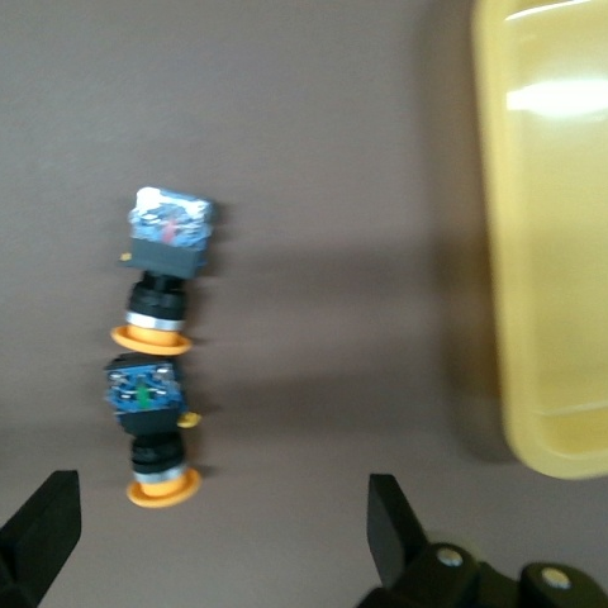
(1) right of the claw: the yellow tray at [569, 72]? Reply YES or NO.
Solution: YES.
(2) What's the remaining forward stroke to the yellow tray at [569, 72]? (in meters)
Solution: Something like 0.101 m.
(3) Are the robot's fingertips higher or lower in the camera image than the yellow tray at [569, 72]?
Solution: The robot's fingertips are lower in the camera image.
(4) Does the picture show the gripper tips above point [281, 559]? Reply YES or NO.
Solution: YES.
